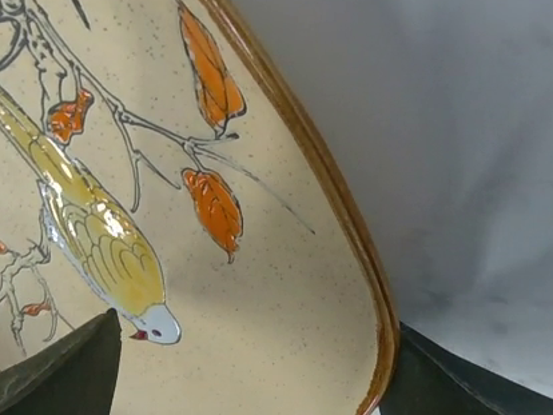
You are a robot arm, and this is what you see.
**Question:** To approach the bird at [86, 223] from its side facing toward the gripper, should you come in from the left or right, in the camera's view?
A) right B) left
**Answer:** A) right

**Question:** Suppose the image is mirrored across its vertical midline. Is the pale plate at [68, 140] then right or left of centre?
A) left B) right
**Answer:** B) right

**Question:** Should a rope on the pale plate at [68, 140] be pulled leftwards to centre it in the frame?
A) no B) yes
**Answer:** A) no

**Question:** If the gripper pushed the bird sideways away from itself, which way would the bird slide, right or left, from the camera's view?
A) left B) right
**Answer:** A) left

